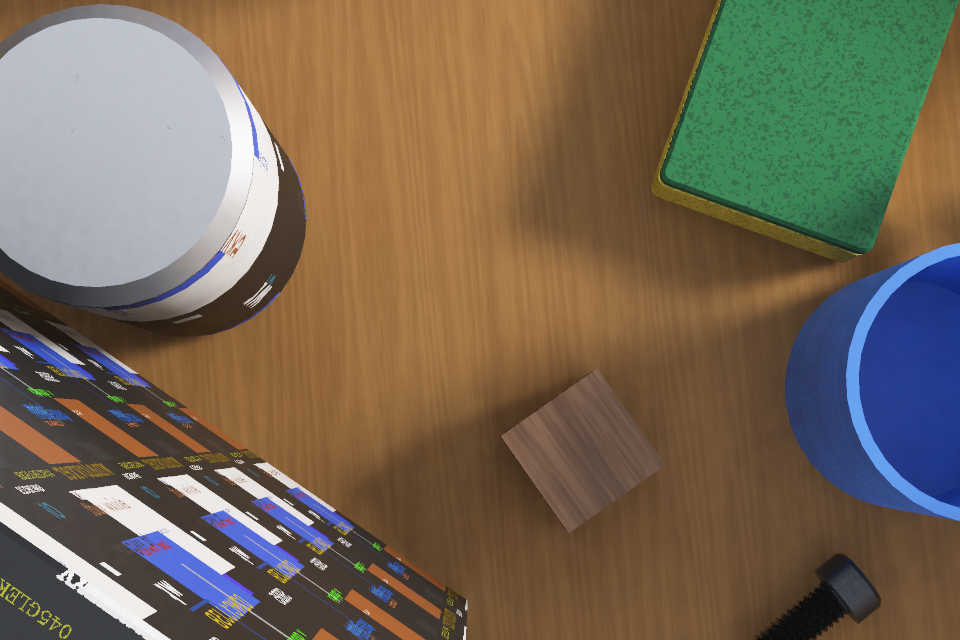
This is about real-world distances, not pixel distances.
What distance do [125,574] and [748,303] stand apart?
0.294 meters

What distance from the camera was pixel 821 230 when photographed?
454mm

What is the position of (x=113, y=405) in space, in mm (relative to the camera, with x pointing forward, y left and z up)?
(375, 81, -19)

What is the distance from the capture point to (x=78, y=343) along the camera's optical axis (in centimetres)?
45.3

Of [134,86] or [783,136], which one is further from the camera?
[783,136]

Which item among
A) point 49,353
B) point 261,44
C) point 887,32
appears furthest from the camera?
point 261,44

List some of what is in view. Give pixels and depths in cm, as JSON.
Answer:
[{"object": "can", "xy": [140, 175], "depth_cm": 36.2}]

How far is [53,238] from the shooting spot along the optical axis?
1.183ft

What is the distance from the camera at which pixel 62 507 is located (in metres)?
0.232

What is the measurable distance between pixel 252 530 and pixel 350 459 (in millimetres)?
149

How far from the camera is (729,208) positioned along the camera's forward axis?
46.2 cm

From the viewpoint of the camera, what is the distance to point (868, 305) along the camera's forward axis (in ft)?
1.320

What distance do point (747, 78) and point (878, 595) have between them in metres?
0.145

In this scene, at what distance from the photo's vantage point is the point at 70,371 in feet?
1.257

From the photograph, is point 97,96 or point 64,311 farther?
point 64,311

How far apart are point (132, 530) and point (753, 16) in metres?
0.268

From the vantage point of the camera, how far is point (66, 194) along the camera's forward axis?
1.185 ft

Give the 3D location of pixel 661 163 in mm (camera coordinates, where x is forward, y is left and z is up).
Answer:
(468, -50, 43)
